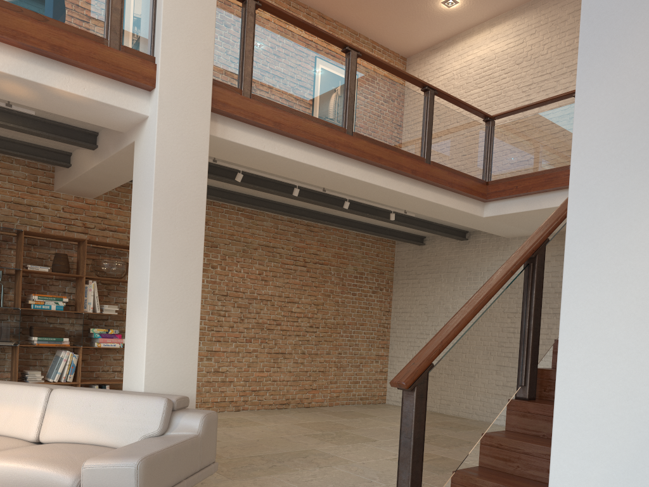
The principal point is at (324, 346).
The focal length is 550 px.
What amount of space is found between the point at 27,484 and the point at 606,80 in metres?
3.25

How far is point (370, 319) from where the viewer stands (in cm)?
995

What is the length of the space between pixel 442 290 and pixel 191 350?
5.87m

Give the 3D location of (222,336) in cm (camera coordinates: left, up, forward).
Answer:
(149, 15, 807)

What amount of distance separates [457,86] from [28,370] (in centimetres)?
785

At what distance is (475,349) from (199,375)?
18.1ft

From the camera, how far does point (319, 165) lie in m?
5.41

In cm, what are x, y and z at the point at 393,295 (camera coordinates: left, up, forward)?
(-128, 95, 1026)

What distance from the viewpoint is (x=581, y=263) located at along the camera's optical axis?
1.65 m

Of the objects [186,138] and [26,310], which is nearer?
[186,138]

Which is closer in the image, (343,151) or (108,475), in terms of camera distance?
(108,475)

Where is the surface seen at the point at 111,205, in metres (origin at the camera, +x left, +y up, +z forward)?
(2.69, 1.77, 6.97)

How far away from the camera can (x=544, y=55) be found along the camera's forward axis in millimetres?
8073

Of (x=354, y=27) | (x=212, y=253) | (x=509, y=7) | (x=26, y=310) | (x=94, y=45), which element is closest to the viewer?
(x=94, y=45)

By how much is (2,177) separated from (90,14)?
2.98 meters

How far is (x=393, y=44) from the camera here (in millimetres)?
9727

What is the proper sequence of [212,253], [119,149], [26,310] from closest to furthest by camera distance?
[119,149]
[26,310]
[212,253]

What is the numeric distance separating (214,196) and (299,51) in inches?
94.7

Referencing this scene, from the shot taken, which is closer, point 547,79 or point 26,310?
point 26,310

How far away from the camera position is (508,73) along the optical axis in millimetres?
8519

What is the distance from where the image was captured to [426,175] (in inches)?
246

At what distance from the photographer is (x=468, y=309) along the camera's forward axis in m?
2.94

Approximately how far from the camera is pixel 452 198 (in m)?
6.72
